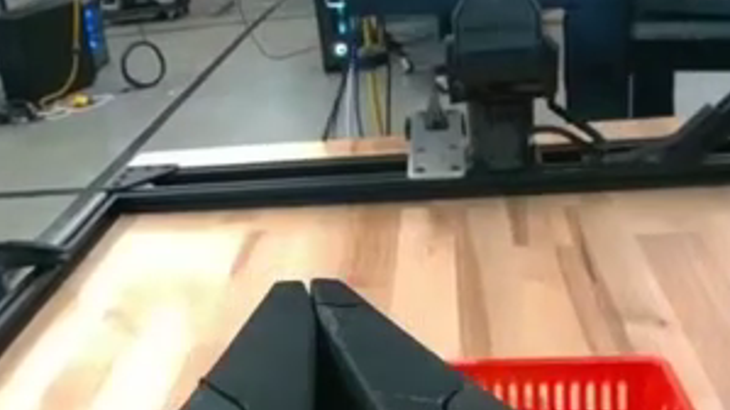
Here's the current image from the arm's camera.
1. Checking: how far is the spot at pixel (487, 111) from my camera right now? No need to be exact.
Along the camera's viewing axis, the spot at pixel (487, 111) is 0.70 metres out.
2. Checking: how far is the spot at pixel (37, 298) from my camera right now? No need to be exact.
Along the camera's viewing axis, the spot at pixel (37, 298) is 0.59 metres out.
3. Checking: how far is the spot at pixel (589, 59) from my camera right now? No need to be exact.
Along the camera's viewing axis, the spot at pixel (589, 59) is 0.99 metres out.
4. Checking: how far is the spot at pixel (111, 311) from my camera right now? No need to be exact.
Along the camera's viewing axis, the spot at pixel (111, 311) is 0.58 metres out.
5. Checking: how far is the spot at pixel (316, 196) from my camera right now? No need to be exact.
Along the camera's viewing axis, the spot at pixel (316, 196) is 0.73 metres out.
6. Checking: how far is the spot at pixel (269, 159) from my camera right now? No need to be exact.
Along the camera's viewing axis, the spot at pixel (269, 159) is 0.83 metres out.
